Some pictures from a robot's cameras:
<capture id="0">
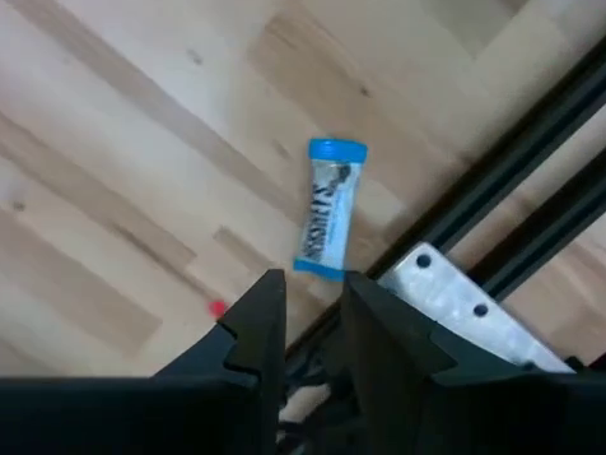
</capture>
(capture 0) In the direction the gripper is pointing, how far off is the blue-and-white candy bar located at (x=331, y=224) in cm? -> 14.4
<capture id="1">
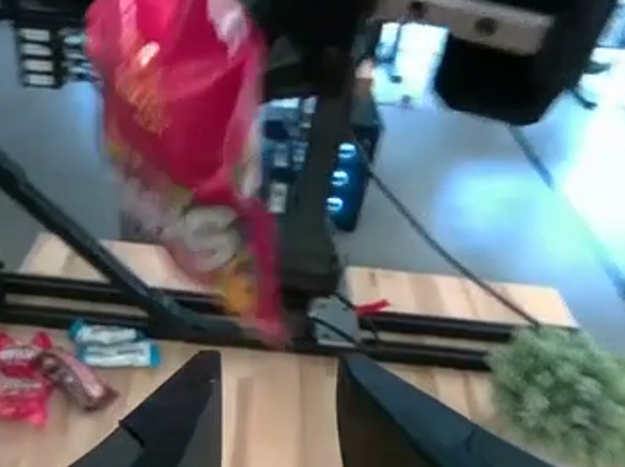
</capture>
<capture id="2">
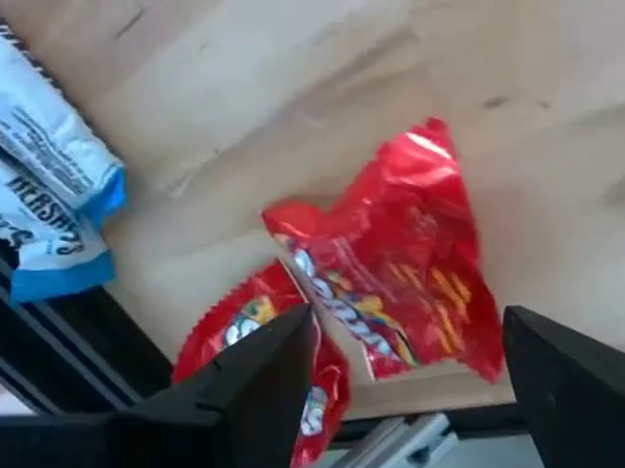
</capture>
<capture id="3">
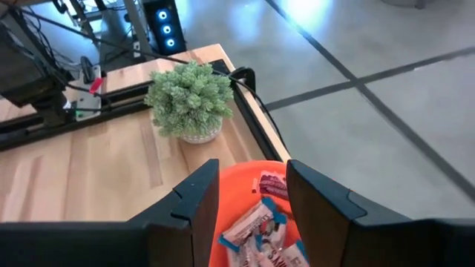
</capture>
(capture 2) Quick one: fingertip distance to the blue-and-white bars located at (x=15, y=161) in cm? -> 12.7
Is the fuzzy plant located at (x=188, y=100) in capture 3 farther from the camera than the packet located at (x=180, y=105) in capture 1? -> yep
